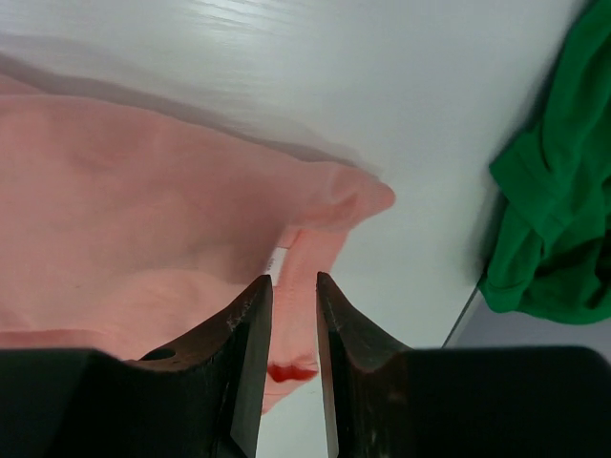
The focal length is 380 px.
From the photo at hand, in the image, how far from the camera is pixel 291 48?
0.142 metres

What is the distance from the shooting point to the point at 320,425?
1.073 ft

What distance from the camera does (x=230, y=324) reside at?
93 mm

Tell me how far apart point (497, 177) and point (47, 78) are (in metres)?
0.208

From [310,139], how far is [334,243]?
0.202 feet

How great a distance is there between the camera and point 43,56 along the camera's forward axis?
0.384 ft

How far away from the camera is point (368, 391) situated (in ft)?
0.153

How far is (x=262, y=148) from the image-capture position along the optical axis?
148mm

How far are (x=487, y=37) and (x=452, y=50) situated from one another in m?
0.018

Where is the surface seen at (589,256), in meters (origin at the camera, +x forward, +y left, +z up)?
(0.241, -0.182, -0.016)

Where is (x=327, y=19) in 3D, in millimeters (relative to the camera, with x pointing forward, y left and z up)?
(140, -8, 80)

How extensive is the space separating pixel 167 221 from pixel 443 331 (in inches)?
9.80

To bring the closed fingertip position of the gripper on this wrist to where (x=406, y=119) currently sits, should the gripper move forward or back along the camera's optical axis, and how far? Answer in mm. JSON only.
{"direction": "forward", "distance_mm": 28}

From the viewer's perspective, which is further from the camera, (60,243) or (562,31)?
(562,31)

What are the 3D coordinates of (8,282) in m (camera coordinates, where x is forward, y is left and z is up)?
(0.135, 0.109, -0.019)

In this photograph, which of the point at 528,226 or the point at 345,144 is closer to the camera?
the point at 345,144

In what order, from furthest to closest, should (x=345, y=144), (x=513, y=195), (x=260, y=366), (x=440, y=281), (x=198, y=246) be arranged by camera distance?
(x=440, y=281) → (x=513, y=195) → (x=345, y=144) → (x=198, y=246) → (x=260, y=366)

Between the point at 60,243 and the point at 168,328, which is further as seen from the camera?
the point at 168,328

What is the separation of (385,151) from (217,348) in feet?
0.447

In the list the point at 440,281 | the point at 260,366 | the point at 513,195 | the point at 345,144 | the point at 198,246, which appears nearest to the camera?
the point at 260,366

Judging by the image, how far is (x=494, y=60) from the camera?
0.175 meters

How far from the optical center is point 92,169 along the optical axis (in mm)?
120

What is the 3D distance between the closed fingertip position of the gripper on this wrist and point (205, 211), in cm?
4.3

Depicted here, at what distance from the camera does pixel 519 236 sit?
212 millimetres

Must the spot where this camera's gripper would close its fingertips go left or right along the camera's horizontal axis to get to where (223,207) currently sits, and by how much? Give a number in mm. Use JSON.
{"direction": "left", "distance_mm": 27}

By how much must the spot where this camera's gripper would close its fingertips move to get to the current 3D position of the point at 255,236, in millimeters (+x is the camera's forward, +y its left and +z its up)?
(11, 17, 17)

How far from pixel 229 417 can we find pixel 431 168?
166 millimetres
